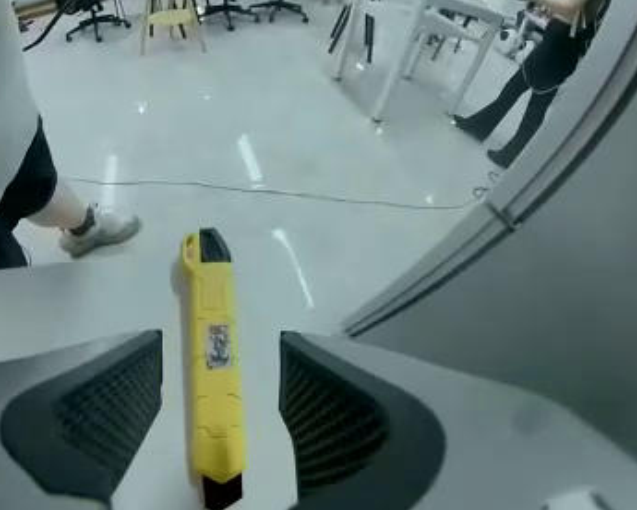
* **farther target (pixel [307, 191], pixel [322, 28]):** Pixel [322, 28].
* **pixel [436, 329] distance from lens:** 0.58 meters.
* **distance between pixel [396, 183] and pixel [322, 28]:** 2.16 meters.
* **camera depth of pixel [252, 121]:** 1.38 meters.
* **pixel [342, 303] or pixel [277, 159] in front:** Pixel [342, 303].
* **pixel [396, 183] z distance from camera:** 1.42 meters.
